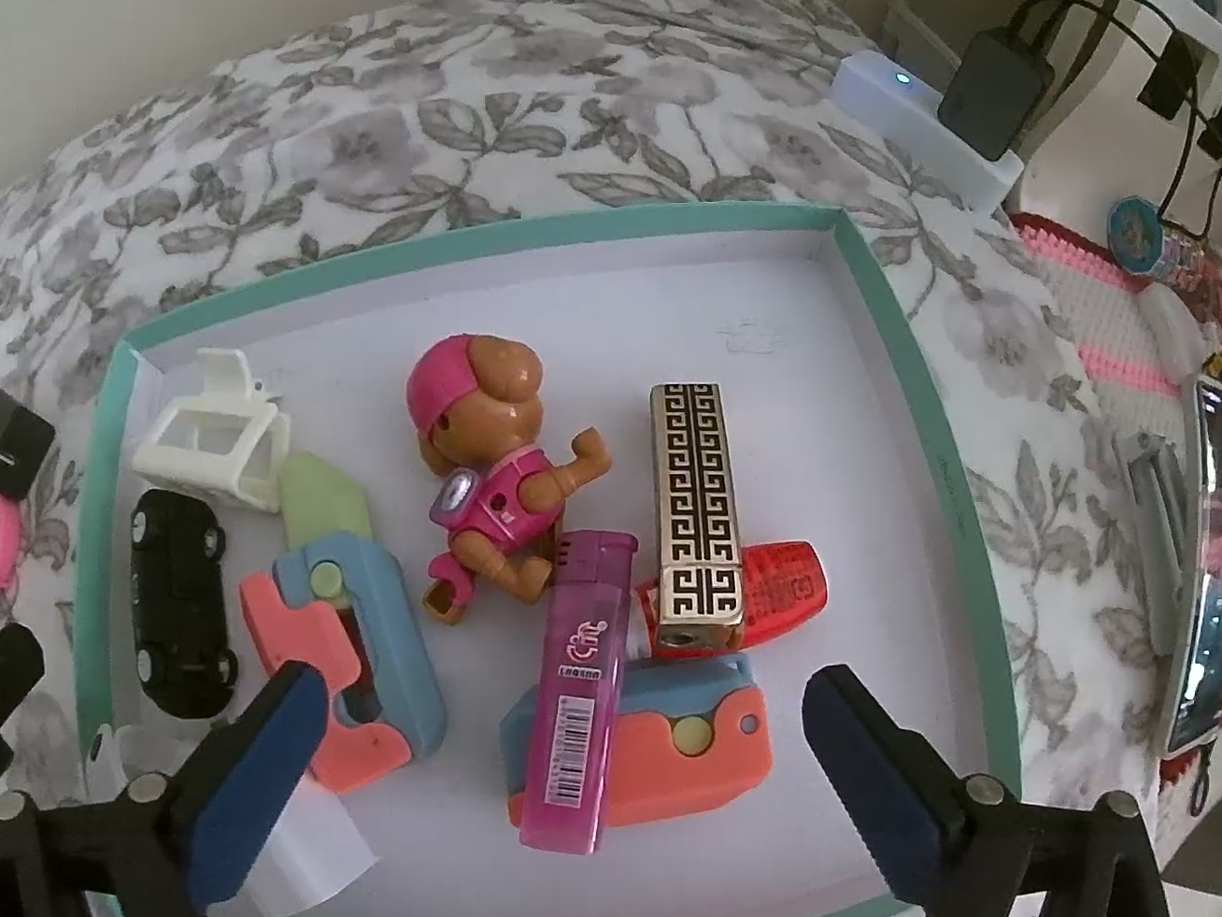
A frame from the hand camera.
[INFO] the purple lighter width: 1.9 centimetres.
